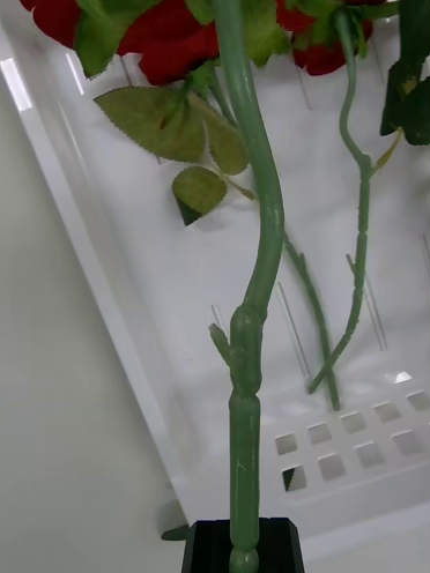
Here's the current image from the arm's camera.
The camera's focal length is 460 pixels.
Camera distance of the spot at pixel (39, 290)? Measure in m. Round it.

0.34 meters

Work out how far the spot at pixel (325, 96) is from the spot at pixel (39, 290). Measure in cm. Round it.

24 centimeters

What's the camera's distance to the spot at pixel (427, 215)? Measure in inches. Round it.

12 inches

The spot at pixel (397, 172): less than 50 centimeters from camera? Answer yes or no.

yes

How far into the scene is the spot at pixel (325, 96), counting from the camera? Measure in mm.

300 millimeters

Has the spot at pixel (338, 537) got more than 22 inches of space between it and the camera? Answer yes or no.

no

